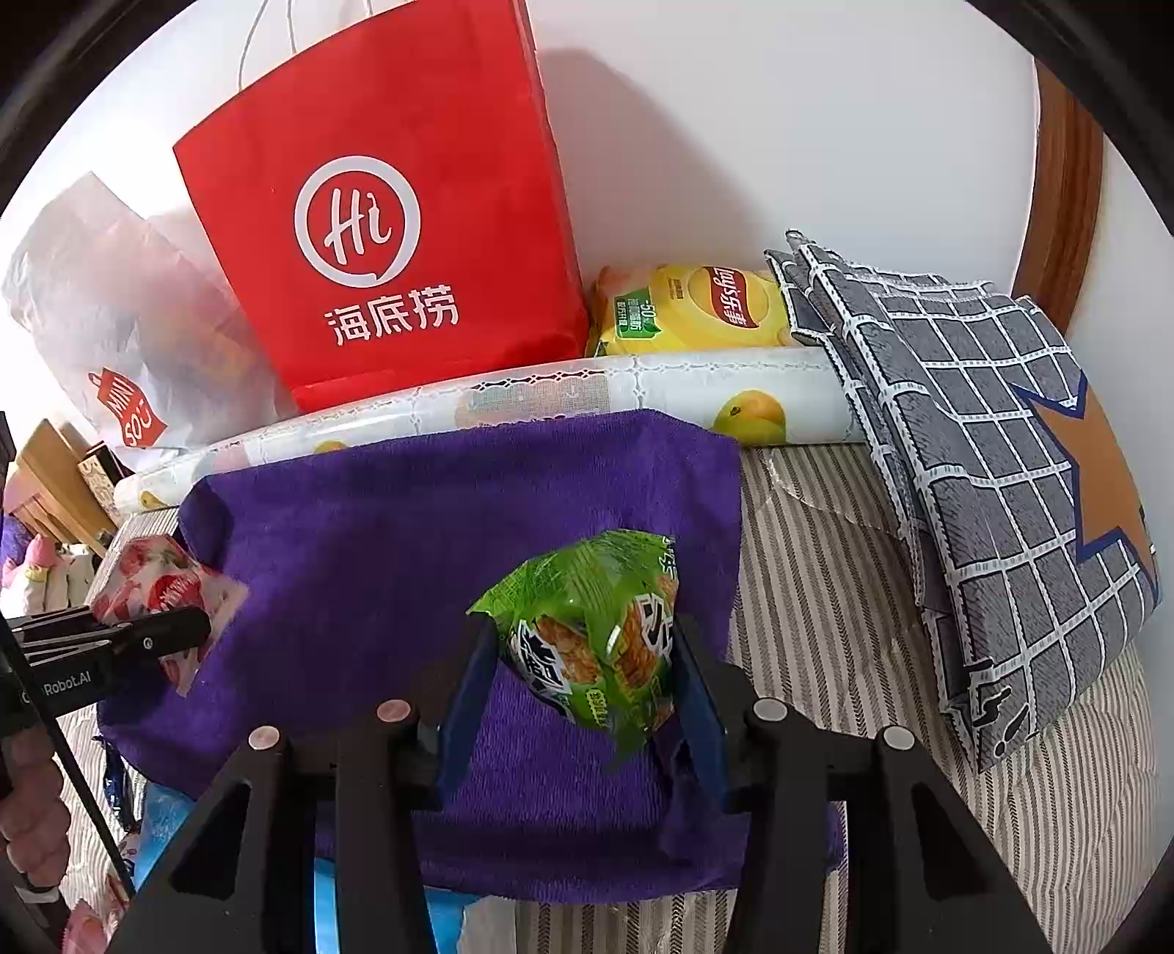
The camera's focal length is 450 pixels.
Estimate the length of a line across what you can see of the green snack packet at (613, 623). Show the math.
Real size ≈ 4.9 cm
Edge pixels: (535, 694), (675, 569)
Size in pixels = √((675 - 535)² + (694 - 569)²) = 188 px
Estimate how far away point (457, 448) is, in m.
0.236
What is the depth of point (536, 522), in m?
0.225
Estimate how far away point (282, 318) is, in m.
0.236
